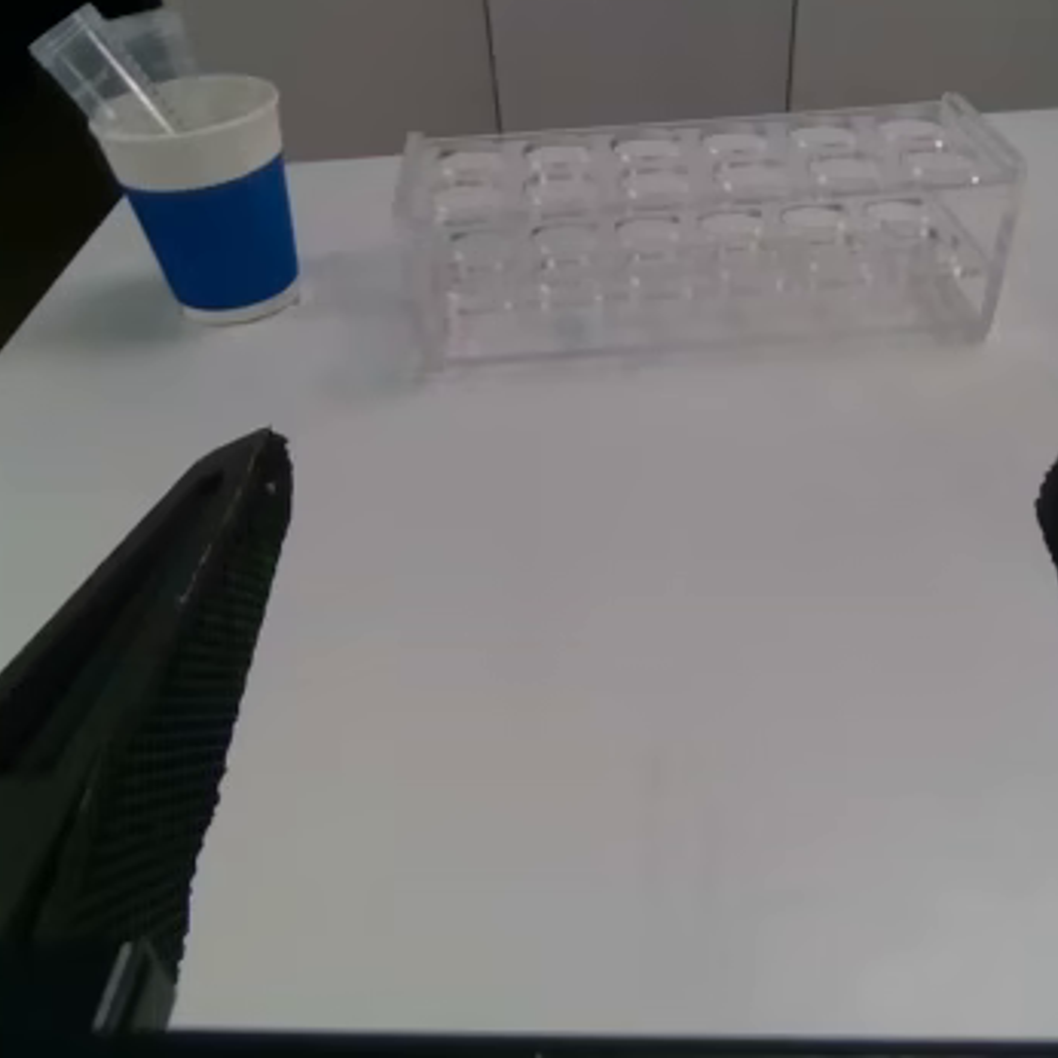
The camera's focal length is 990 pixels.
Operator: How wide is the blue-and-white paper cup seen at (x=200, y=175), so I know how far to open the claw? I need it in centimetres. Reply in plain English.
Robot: Somewhere near 6.2 centimetres.
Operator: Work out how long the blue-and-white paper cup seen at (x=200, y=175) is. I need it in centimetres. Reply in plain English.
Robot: It's about 10.5 centimetres long.
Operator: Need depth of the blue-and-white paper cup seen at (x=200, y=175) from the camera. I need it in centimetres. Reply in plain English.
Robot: The depth is 40.5 centimetres.
